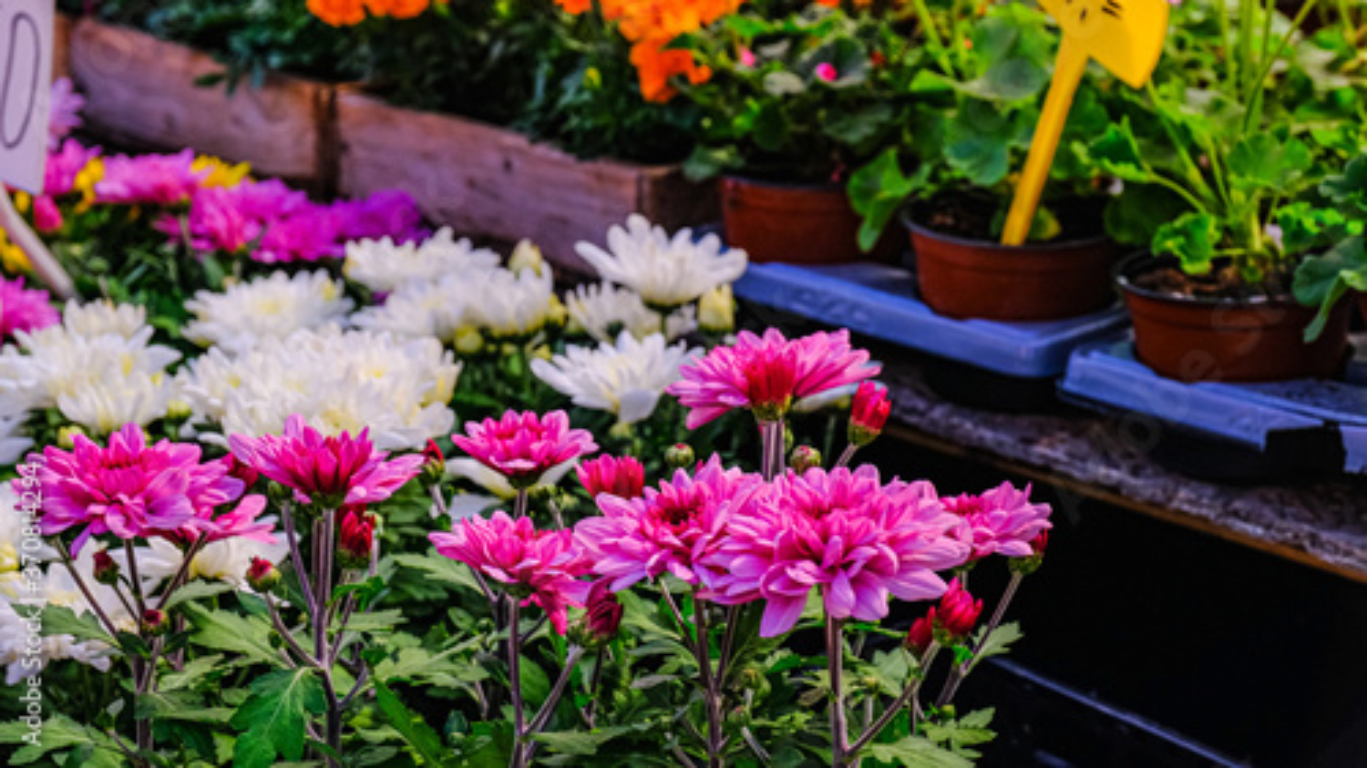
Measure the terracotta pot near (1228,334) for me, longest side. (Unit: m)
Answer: 0.1 m
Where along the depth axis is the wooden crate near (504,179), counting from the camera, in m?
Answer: 1.7 m
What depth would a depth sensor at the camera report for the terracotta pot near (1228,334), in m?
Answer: 1.2 m
